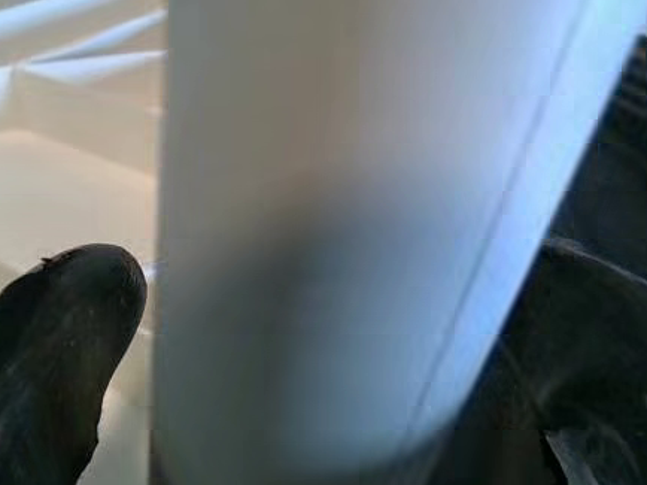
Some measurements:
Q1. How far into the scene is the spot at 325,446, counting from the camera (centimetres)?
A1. Somewhere near 6.4 centimetres.

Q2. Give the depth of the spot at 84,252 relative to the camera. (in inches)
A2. That's 3.2 inches.

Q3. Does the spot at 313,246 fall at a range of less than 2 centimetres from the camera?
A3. no

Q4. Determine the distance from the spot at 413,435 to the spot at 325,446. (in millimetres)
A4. Around 10 millimetres.

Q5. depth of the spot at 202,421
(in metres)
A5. That's 0.069 metres.

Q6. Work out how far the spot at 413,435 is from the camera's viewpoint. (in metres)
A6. Maybe 0.068 metres.

